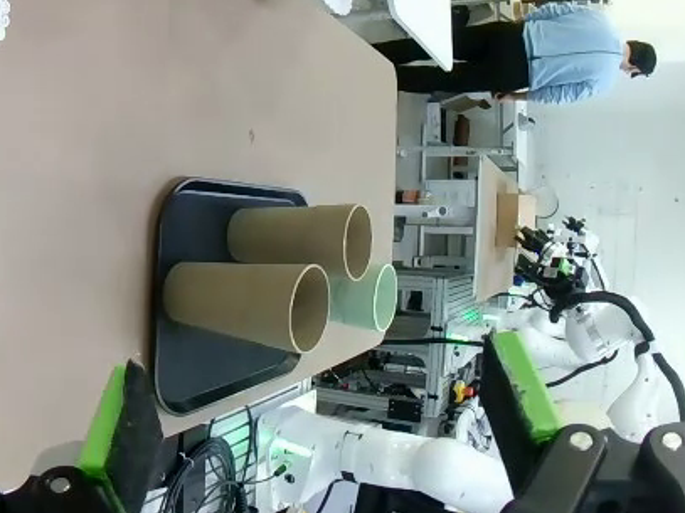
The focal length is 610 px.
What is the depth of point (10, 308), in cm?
45.9
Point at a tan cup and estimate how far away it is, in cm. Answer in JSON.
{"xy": [270, 305], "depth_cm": 54.7}
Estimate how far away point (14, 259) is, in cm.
46.4
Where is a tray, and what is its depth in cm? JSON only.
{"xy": [202, 367], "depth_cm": 68.7}
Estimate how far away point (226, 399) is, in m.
0.709
